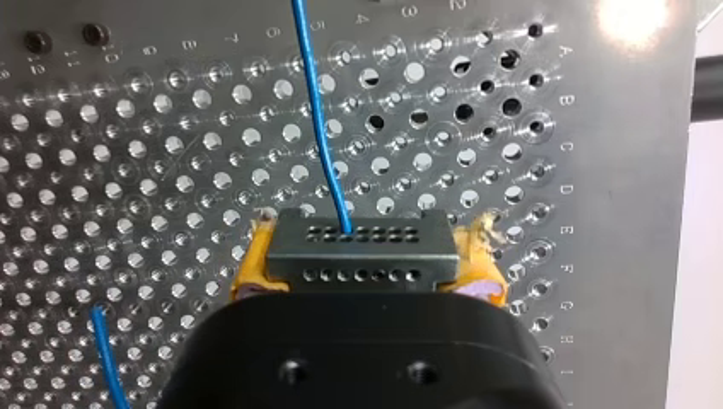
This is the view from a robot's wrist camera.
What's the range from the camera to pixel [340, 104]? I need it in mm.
239 mm.
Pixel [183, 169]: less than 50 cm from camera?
Yes.
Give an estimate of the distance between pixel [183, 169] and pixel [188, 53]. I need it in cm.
5.7 cm.
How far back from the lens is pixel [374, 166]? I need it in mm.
253 mm.
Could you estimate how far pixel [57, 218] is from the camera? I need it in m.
0.280 m.
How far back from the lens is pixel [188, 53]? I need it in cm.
23.8 cm.
